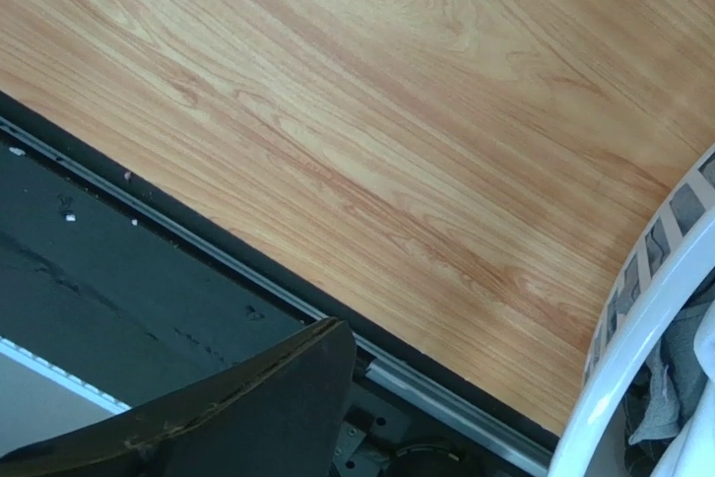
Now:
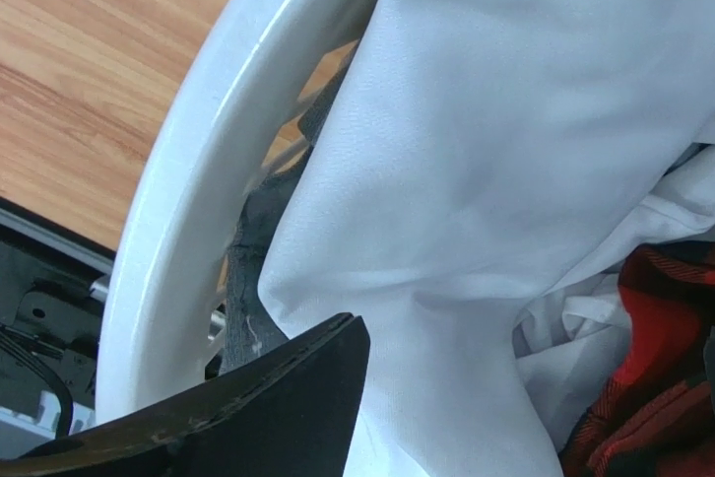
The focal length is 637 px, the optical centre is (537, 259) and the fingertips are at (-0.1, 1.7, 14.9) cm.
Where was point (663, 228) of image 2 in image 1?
out of view
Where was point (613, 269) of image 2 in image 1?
out of view
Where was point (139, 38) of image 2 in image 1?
[468, 166]
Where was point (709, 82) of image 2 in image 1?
out of view
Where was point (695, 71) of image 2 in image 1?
out of view
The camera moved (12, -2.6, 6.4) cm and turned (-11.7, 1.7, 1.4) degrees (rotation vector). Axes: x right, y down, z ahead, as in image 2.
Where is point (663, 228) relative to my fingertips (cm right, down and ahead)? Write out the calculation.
Match in image 1: out of view, so can't triangulate
Estimated depth ≈ 18.8 cm
Right of the camera = (x - centre x) · depth / focal length = (663 - 537) · 18.8 / 637 = 3.7 cm
Down from the camera = (y - centre y) · depth / focal length = (228 - 259) · 18.8 / 637 = -0.9 cm
Offset = (right, down, depth) - fingertips = (3.7, -0.9, 18.8) - (-0.1, 1.7, 14.9) = (3.8, -2.6, 3.9) cm
Between the fingers? no
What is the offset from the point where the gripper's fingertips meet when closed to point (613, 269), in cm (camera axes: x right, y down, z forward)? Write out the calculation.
Match in image 1: out of view, so can't triangulate
Estimated depth ≈ 20.8 cm
Right of the camera = (x - centre x) · depth / focal length = (613 - 537) · 20.8 / 637 = 2.5 cm
Down from the camera = (y - centre y) · depth / focal length = (269 - 259) · 20.8 / 637 = 0.3 cm
Offset = (right, down, depth) - fingertips = (2.5, 0.3, 20.8) - (-0.1, 1.7, 14.9) = (2.6, -1.4, 5.9) cm
Between the fingers? no
